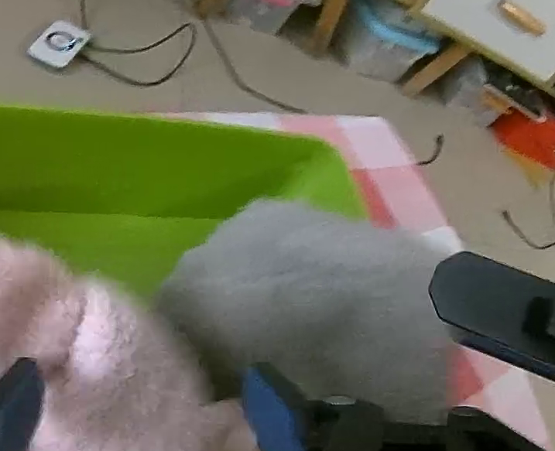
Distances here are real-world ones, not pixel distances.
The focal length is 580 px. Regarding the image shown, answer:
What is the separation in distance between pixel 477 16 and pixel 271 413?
3.250 ft

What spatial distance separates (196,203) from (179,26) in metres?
0.685

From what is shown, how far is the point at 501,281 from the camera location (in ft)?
0.364

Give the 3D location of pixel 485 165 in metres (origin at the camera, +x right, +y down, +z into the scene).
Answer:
(0.438, -0.124, 1.145)

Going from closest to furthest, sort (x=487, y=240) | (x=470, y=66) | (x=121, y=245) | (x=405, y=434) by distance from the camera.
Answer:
(x=405, y=434), (x=121, y=245), (x=487, y=240), (x=470, y=66)

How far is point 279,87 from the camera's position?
0.928 m

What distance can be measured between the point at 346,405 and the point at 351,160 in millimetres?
305

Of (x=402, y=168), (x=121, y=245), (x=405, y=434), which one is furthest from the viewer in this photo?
(x=402, y=168)

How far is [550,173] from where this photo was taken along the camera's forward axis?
1.283 meters

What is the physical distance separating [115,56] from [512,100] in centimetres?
78.9

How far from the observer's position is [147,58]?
0.815 metres

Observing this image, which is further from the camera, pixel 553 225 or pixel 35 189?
pixel 553 225

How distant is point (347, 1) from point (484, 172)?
43.1cm

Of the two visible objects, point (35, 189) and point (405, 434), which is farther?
point (35, 189)

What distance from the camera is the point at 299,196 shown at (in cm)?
29.4

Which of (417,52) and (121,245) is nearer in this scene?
(121,245)

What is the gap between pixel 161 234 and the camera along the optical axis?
0.281 metres

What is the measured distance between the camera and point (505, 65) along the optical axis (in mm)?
1037

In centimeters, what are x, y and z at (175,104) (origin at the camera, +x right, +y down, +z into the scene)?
(-14.0, -17.2, 79.3)

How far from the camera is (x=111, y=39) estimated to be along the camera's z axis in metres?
0.802

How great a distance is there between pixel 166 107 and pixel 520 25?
2.179 feet

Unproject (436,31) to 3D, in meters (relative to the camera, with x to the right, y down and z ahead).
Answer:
(0.318, -0.364, 1.037)

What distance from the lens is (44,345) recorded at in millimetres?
141
